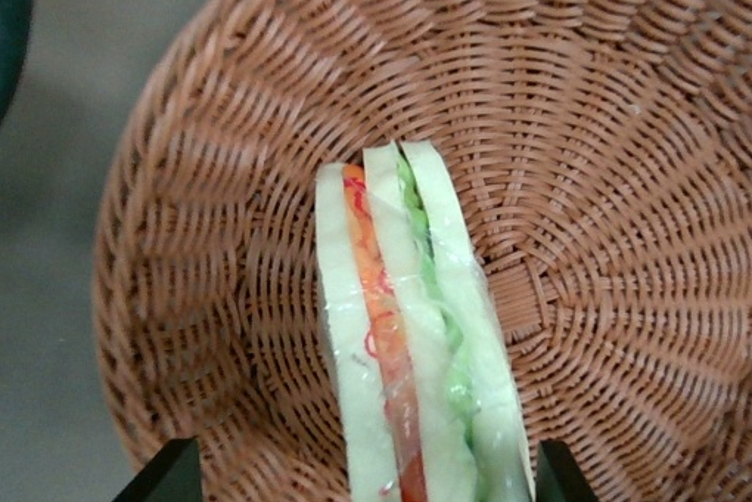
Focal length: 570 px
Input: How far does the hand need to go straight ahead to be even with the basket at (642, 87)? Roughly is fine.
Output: 8 centimetres
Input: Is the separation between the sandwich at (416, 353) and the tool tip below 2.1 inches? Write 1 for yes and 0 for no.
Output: 1
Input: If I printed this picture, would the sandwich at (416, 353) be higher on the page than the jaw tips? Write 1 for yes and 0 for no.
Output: 1
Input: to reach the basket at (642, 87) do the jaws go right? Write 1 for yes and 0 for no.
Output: 1
